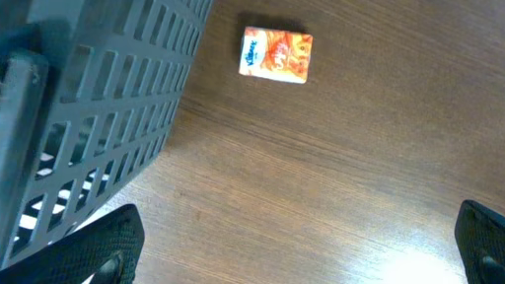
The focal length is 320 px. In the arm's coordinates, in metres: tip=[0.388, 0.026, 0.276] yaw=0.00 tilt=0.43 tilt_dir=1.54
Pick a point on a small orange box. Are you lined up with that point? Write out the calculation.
Small orange box: pixel (275, 48)
Going straight down, the gripper lands at: (296, 129)
Error right in the image ≈ -0.024 m
Error up in the image ≈ 0.090 m
Image right, in the arm's axes = (cos(yaw), sin(yaw)) = (cos(0.00), sin(0.00)) = (1.000, 0.000)
Image up, in the arm's axes = (-sin(yaw), cos(yaw)) = (0.000, 1.000)
Move = error right · image right + error up · image up = -0.024 · (1.000, 0.000) + 0.090 · (0.000, 1.000) = (-0.024, 0.090) m
Target = tip + move = (0.388, 0.026) + (-0.024, 0.090) = (0.364, 0.116) m
Length of the move = √((-0.024)² + 0.090²) = 0.093 m
Lined up (within 0.02 m)? 0.093 ≥ 0.02, so no
